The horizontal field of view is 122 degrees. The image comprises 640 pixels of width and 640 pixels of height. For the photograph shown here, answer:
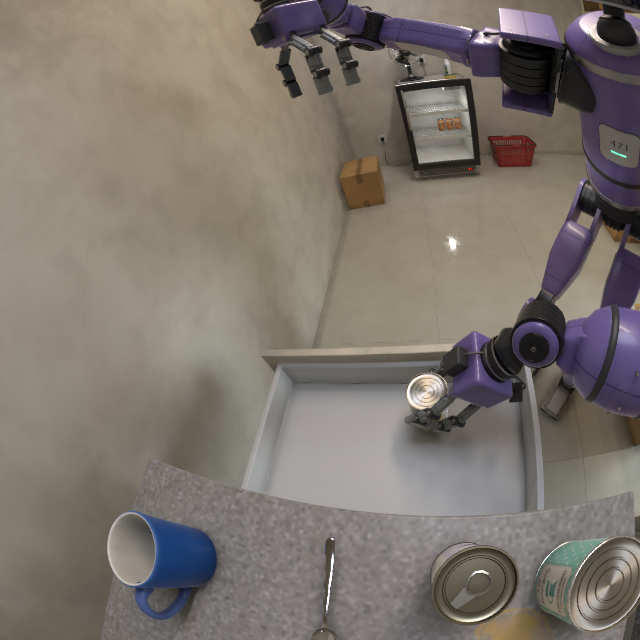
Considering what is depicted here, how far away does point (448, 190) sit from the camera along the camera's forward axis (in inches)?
84.33

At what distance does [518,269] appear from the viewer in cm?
141.7

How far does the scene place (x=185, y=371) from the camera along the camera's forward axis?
0.75 metres

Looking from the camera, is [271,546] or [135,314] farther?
[135,314]

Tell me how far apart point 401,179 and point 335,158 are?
2.240ft

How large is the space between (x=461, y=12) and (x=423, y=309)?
2650 mm

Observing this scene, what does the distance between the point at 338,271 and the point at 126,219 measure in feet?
4.70

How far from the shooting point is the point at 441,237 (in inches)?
70.51

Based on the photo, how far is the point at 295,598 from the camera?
0.656ft

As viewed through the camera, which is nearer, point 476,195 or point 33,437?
point 33,437

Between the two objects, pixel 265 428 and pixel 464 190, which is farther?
pixel 464 190

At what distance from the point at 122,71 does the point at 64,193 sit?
40.1cm

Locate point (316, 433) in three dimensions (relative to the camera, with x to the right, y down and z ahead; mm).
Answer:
(-7, 241, 609)

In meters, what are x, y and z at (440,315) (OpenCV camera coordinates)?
(0.598, -0.022, 1.415)

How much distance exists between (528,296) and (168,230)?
1.59 metres

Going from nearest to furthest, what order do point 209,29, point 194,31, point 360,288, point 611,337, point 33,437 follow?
point 611,337 < point 33,437 < point 194,31 < point 209,29 < point 360,288

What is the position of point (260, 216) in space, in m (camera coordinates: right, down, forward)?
(-0.238, -0.415, 1.143)

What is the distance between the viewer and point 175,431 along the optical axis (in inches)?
26.96

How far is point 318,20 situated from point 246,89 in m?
0.98

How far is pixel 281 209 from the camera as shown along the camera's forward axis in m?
1.31

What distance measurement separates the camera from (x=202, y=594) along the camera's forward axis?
0.21 metres

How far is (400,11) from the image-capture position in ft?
5.01

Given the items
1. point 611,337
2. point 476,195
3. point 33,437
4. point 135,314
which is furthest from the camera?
point 476,195
